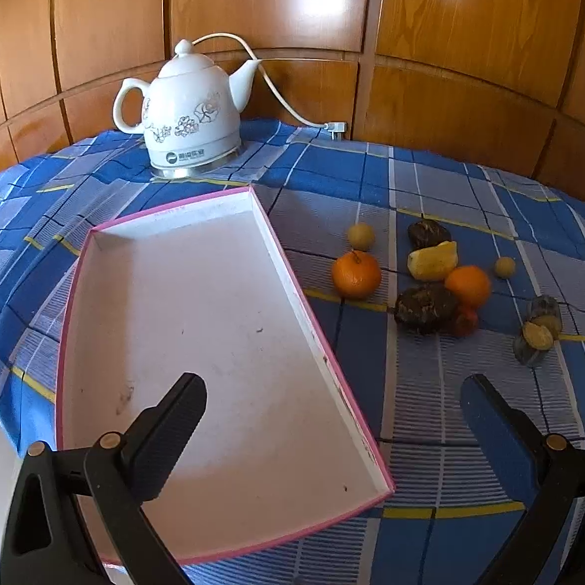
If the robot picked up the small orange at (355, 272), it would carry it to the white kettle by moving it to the left in the frame.
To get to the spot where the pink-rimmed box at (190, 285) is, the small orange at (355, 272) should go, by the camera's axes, 14 centimeters left, 1 centimeter down and 1 centimeter forward.
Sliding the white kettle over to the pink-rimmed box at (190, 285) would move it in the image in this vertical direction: down.
